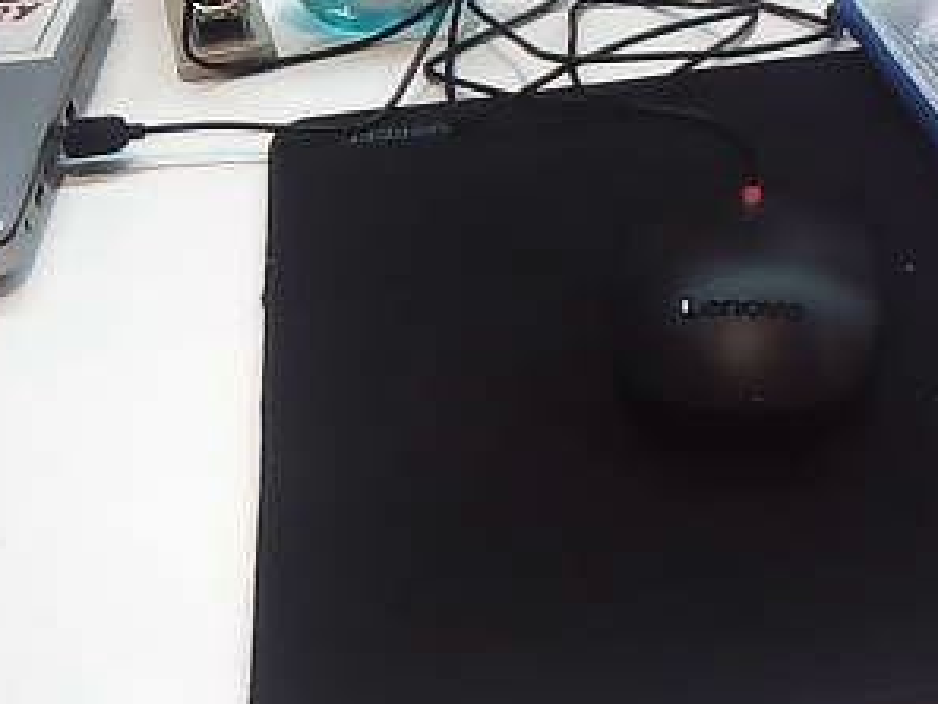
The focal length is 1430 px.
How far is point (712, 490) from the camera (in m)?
0.31
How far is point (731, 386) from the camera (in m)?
0.32
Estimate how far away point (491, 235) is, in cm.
41.3
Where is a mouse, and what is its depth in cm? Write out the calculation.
Pixel: (750, 307)
Endpoints: (614, 310), (879, 310)
Apparent size = 879 - 614 = 265 px
Real size ≈ 5.9 cm
Distance = focal length · real size / apparent size = 1430 · 5.9 / 265 = 31.8 cm
